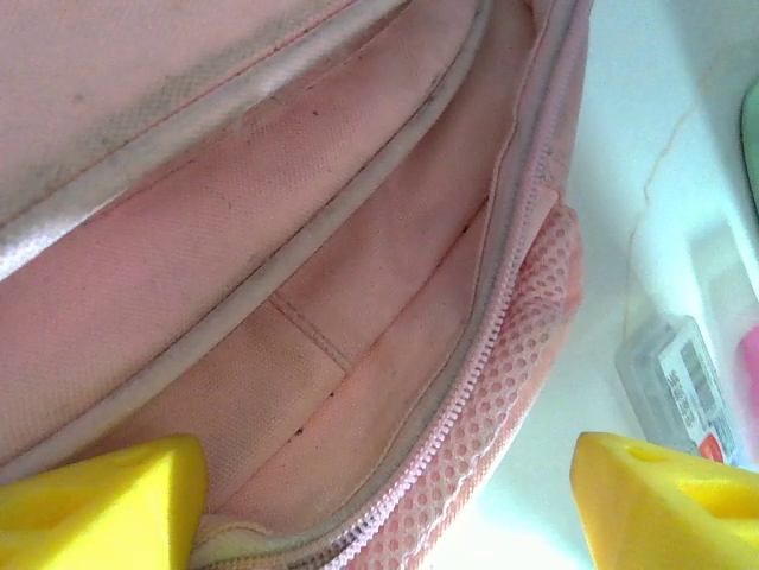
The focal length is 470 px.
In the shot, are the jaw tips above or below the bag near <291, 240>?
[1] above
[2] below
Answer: [2]
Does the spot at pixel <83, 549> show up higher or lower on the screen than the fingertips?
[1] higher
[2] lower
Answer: [2]
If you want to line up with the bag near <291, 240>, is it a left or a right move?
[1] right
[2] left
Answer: [2]
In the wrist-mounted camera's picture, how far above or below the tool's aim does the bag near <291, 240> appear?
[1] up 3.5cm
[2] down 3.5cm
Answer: [1]
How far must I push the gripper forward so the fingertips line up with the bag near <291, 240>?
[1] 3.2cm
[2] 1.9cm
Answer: [1]
